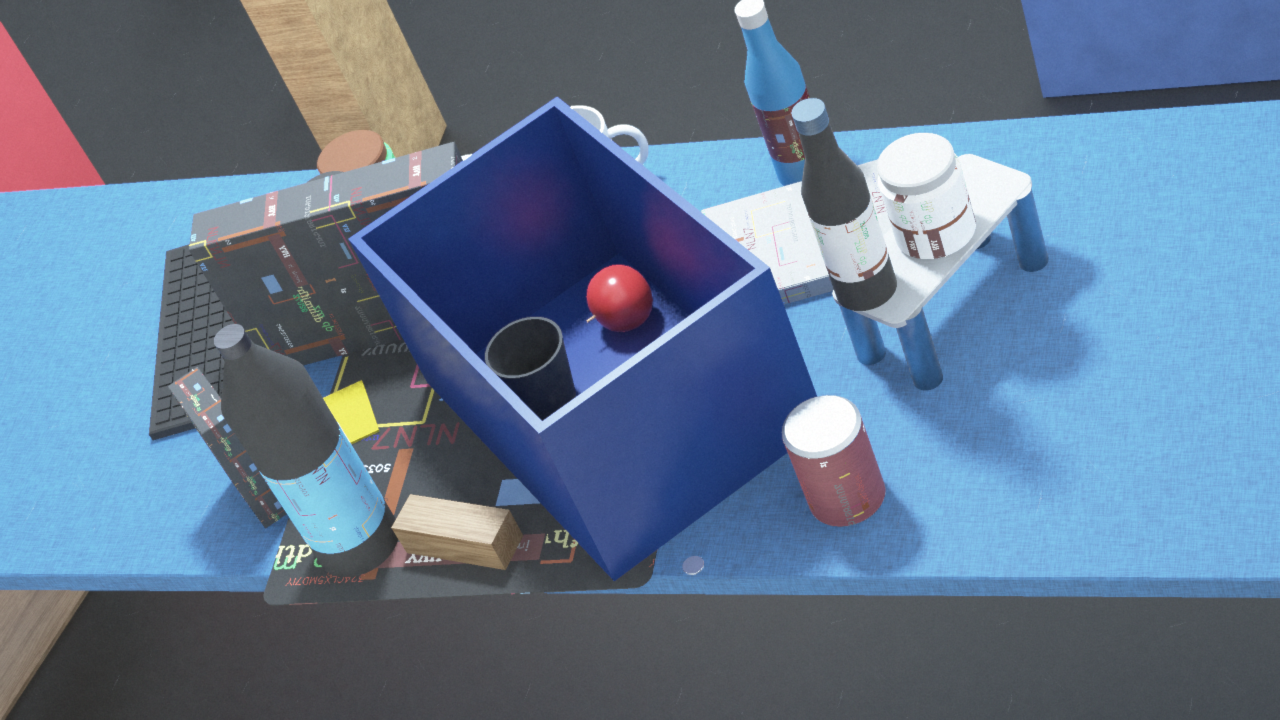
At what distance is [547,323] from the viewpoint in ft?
7.409

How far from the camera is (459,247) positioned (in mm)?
2291

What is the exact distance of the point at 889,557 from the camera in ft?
6.670

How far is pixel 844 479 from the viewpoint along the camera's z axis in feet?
6.629

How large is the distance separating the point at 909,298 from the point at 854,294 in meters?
0.053

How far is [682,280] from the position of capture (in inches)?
88.89

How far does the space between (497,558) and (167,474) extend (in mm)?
454

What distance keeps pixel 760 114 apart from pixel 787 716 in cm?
87.1

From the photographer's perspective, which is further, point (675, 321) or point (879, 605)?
point (879, 605)

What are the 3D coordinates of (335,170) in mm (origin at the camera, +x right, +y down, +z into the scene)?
(-338, -210, 2472)

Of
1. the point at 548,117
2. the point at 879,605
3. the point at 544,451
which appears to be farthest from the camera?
the point at 879,605

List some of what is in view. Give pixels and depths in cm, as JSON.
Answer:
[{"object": "cup", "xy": [533, 364], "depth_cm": 230.0}]

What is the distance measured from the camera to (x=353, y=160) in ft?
8.118

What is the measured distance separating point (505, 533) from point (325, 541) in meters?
0.179

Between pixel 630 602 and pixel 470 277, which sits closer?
pixel 470 277

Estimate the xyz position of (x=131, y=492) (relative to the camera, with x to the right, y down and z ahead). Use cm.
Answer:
(-54.8, 14.3, 239.8)

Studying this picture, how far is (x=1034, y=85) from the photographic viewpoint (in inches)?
137.79

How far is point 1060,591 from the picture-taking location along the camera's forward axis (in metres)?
1.975
